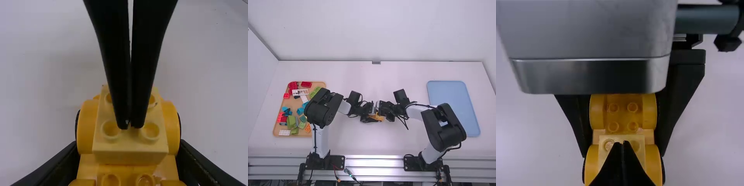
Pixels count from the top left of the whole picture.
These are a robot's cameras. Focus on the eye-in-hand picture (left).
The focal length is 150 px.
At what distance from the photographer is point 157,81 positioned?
0.459 feet

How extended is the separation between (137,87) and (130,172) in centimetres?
4.2

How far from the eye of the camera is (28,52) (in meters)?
0.158

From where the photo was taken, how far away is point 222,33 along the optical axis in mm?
195

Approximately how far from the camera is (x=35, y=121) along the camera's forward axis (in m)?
0.111

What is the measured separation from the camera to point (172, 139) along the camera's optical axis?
2.88 inches

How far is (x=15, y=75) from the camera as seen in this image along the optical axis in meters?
0.139

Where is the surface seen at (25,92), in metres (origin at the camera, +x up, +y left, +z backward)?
(0.002, 0.087, -0.127)

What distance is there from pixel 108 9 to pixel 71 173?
0.065 metres

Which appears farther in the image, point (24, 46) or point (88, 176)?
point (24, 46)

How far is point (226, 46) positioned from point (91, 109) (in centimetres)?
18.2

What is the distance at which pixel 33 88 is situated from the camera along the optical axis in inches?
5.12

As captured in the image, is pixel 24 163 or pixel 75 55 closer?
pixel 24 163

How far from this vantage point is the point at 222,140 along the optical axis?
108 millimetres

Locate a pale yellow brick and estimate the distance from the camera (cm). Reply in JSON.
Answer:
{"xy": [129, 146], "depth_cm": 6.0}

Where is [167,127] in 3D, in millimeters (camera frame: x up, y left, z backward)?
(-16, -20, -76)

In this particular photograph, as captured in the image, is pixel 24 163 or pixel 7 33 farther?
pixel 7 33

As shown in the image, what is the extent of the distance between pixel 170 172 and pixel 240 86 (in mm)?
120
